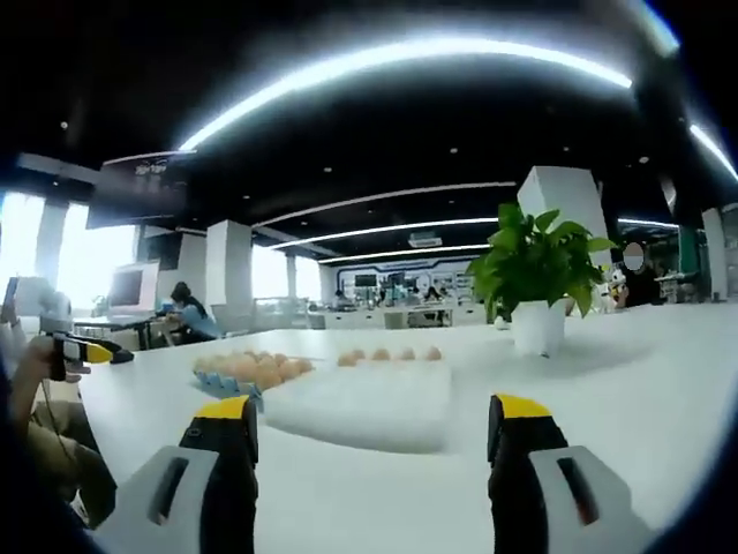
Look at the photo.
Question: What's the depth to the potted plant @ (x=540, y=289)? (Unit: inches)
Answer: 16.4 inches from the camera.

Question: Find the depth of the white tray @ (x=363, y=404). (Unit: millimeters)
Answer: Somewhere near 261 millimeters.

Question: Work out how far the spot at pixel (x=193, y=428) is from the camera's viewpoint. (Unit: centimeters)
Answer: It's about 6.9 centimeters away.

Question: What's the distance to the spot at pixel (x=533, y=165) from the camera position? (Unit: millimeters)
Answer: About 2811 millimeters from the camera.

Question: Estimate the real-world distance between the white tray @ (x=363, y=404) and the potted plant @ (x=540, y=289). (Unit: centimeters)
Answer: ~40.9 centimeters

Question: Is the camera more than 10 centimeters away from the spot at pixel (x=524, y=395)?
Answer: Yes.

